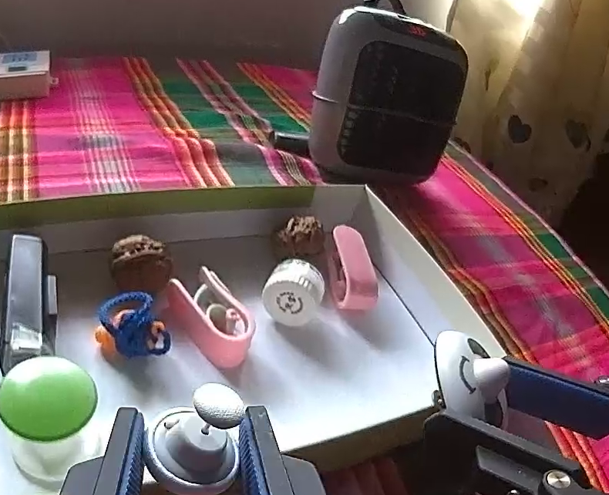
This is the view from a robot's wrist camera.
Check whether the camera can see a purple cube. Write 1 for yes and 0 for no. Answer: 0
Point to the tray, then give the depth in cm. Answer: (420, 254), 25.7 centimetres
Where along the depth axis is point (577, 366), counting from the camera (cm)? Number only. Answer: 28.6
